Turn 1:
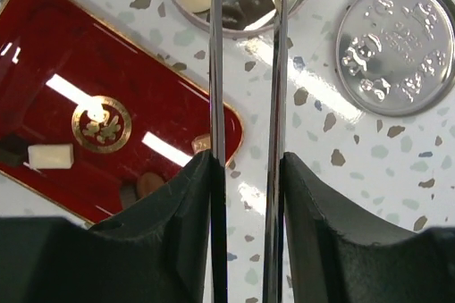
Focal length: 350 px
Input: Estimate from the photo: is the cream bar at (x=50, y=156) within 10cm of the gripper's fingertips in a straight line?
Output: no
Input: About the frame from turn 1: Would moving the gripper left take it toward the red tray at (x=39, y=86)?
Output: yes
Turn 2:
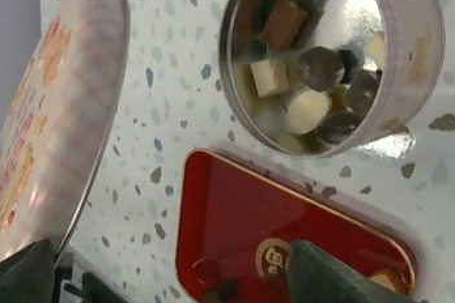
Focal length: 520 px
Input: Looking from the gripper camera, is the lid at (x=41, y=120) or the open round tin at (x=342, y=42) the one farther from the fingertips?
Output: open round tin
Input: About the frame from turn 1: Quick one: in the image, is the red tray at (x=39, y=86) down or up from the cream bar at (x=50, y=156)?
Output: up
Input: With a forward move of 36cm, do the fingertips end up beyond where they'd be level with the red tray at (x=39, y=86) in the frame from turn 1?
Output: yes
